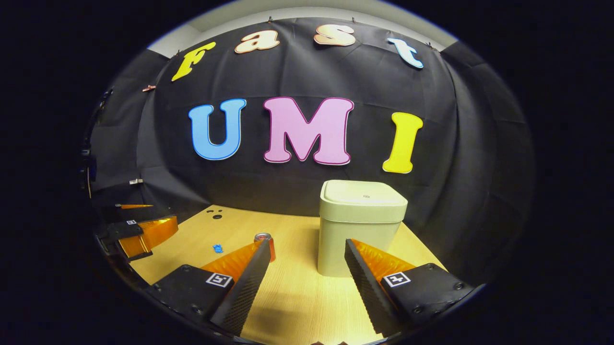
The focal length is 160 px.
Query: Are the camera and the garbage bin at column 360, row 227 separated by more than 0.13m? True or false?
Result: true
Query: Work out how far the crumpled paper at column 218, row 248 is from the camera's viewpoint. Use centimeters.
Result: 43.0cm, roughly.
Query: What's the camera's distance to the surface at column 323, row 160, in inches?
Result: Around 24.6in.
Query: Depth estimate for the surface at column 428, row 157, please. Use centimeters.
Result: The camera is 56.9cm from the surface at column 428, row 157.
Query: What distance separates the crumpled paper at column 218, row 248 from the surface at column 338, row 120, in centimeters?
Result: Estimated: 71.0cm.
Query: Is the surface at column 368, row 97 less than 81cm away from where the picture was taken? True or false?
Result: true
